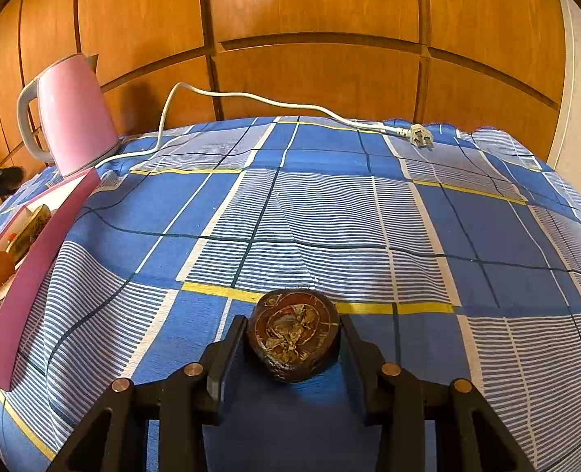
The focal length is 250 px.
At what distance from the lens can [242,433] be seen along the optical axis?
0.256ft

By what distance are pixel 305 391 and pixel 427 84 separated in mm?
492

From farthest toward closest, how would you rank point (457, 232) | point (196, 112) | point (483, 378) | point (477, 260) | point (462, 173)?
point (196, 112)
point (462, 173)
point (457, 232)
point (477, 260)
point (483, 378)

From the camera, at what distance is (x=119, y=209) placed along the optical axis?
0.725 feet

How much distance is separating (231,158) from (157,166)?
4.09 inches

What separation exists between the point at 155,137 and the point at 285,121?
0.821ft

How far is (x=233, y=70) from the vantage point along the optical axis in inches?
15.42

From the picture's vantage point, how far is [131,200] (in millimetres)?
232

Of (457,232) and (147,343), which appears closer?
(147,343)

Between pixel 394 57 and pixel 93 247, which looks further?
pixel 394 57

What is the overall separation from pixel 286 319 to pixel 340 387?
0.129 feet

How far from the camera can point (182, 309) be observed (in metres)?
0.13

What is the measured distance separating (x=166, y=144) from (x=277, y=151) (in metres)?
0.21

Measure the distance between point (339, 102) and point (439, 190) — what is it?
0.28m

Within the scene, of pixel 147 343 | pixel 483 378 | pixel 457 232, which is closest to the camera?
pixel 483 378

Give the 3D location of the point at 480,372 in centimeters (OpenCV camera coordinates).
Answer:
(9.7, 6.7, 8.6)

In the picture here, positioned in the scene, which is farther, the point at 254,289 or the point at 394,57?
the point at 394,57

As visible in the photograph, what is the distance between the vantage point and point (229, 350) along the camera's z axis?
0.279 ft

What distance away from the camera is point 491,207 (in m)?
0.20

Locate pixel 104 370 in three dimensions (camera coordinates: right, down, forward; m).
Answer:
(-0.097, 0.067, 0.089)

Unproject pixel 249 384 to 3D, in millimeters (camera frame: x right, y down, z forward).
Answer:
(-19, 65, 97)

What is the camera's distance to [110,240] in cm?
18.1

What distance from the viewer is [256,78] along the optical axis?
15.67 inches
